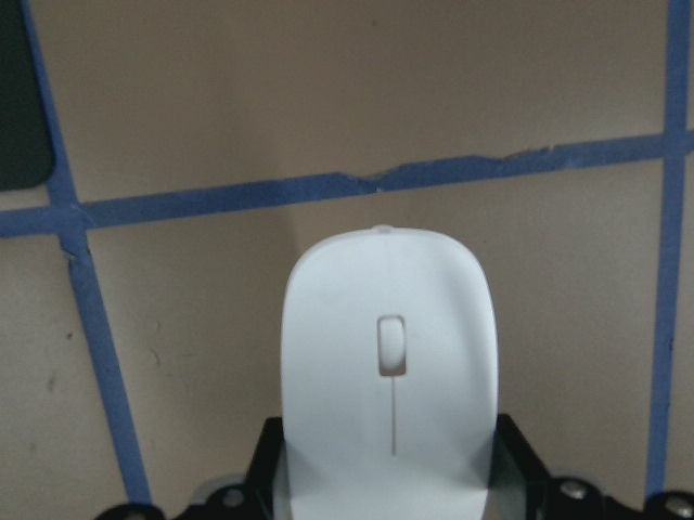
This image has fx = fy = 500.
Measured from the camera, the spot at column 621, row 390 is 23.2cm away.
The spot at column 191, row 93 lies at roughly 18.2cm from the camera.
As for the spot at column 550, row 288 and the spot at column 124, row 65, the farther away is the spot at column 550, row 288.
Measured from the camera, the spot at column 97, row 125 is 18.1cm away.
